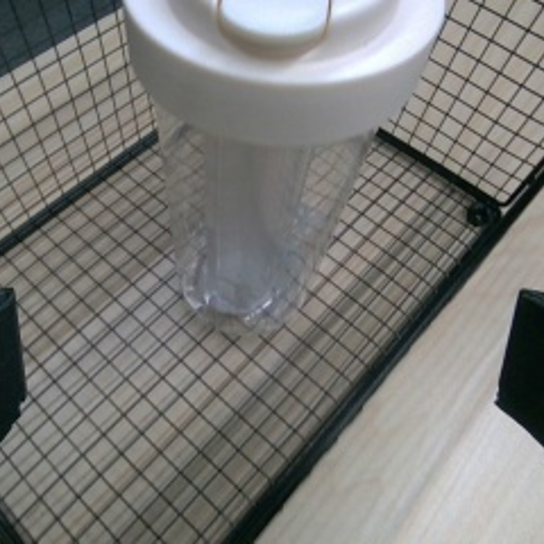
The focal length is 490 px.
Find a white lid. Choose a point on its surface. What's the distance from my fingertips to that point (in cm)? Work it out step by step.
Where the fingertips would meet: at (259, 305), depth ≈ 11.4 cm
White lid: at (282, 73), depth ≈ 11.2 cm
Ahead = object depth − fingertip depth = 11.2 − 11.4 = -0.2 cm
Right of the fingertips ≈ 0.5 cm
Down from the fingertips ≈ -5.3 cm
Total distance = √(ahead² + right² + down²) = √((-0.2)² + 0.5² + (-5.3)²) = 5.3 cm
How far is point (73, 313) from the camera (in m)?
0.279
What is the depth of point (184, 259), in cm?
21.4
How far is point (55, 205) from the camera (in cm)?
31.0
